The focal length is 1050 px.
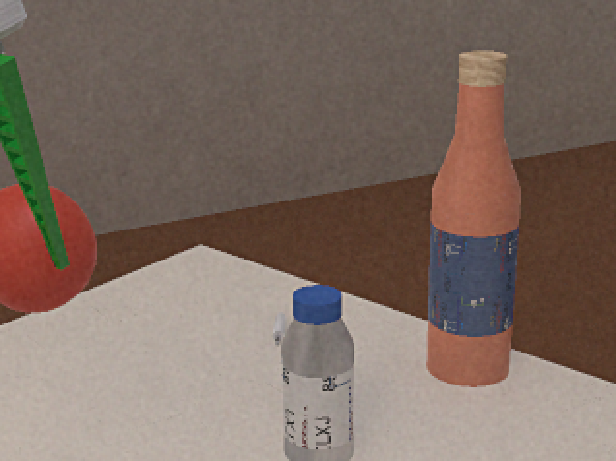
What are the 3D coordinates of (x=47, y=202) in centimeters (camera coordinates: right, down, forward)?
(-11.7, -1.3, 46.5)

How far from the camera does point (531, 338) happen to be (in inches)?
114.00

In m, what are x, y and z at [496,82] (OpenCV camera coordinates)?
(0.122, -0.096, 0.694)

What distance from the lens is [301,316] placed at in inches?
24.92

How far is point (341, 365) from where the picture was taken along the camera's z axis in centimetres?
63.8

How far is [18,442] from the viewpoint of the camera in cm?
68.9

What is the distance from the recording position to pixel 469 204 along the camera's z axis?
27.84 inches

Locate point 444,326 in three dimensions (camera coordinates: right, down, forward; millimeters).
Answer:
(96, 68, 748)

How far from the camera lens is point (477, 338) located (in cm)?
74.2

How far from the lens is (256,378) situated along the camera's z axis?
0.769 m

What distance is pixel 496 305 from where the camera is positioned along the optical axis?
0.736m

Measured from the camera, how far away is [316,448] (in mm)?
653
